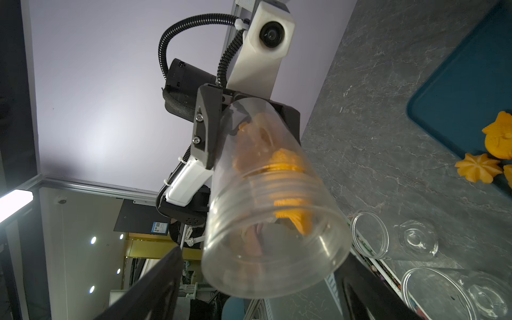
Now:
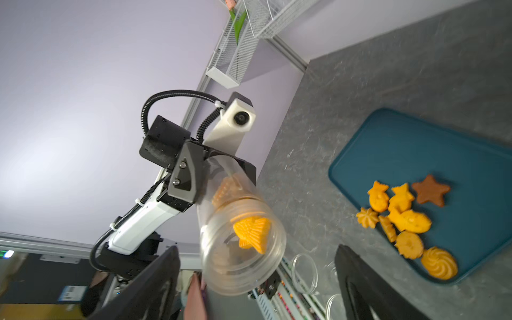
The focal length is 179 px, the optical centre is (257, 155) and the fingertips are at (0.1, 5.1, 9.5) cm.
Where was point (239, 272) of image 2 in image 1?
[276, 268]
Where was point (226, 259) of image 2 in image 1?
[257, 248]
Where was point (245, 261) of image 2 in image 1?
[281, 253]
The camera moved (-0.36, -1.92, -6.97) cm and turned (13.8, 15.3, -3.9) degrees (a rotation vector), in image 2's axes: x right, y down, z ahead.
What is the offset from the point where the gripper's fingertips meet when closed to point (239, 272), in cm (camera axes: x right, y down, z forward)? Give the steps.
In image 1: (276, 268)
Lens distortion: small
With the camera's turn undone = (276, 268) rotated by (-13.8, -15.3, 3.9) degrees = (215, 343)
Disparity in y = 343 - 272 = 71 px
Pixels from centre = 343 - 155 = 188 px
Depth = (focal length × move down - pixels from centre × move ahead) / disparity = (179 × (-1.92) - 188 × (-6.97)) / 71 = (-343.68 - (-1310.36)) / 71 = 966.68 / 71 = 13.6 cm
Right of the camera ≈ -1.3 cm
Down from the camera ≈ 8.3 cm
Offset = (right, down, depth) - fingertips = (-1.3, 8.3, 13.6) - (0.1, 5.1, 9.5) = (-1.4, 3.2, 4.1) cm
Would closing now pinch that exact spot? no
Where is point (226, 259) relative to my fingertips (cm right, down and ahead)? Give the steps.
In image 1: (257, 248)
Lens distortion: small
With the camera's turn undone = (257, 248) rotated by (-13.8, -15.3, 3.9) degrees = (193, 317)
Disparity in y = 317 - 259 = 58 px
Pixels from centre = 317 - 155 = 162 px
Depth = (focal length × move down - pixels from centre × move ahead) / disparity = (179 × (-1.92) - 162 × (-6.97)) / 58 = (-343.68 - (-1129.14)) / 58 = 785.46 / 58 = 13.5 cm
Right of the camera ≈ -2.3 cm
Down from the camera ≈ 7.3 cm
Offset = (right, down, depth) - fingertips = (-2.3, 7.3, 13.5) - (0.1, 5.1, 9.5) = (-2.4, 2.2, 4.0) cm
Would closing now pinch that exact spot? no
